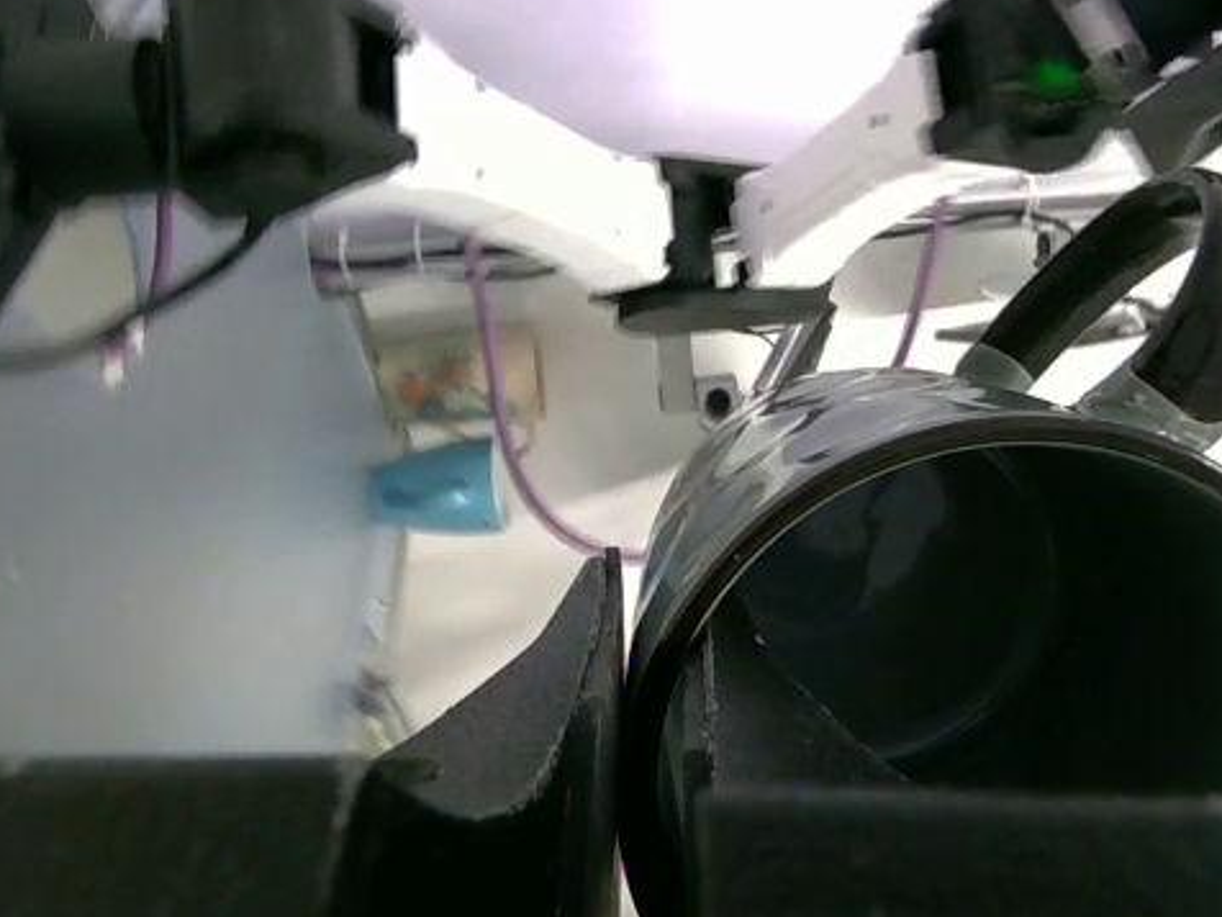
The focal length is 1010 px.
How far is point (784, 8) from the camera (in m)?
0.672
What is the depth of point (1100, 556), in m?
0.158
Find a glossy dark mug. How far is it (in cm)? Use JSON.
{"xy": [1015, 586], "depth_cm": 17.3}
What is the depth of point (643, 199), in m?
0.521
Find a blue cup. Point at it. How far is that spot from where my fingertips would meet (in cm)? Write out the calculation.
Where the fingertips would meet: pixel (667, 578), depth ≈ 14.9 cm
Blue cup: pixel (435, 489), depth ≈ 82.1 cm
Ahead = object depth - fingertip depth = 82.1 - 14.9 = 67.2 cm
Right of the fingertips ≈ -21.6 cm
Down from the fingertips ≈ 0.7 cm
Total distance = √(ahead² + right² + down²) = √(67.2² + (-21.6)² + 0.7²) = 70.6 cm
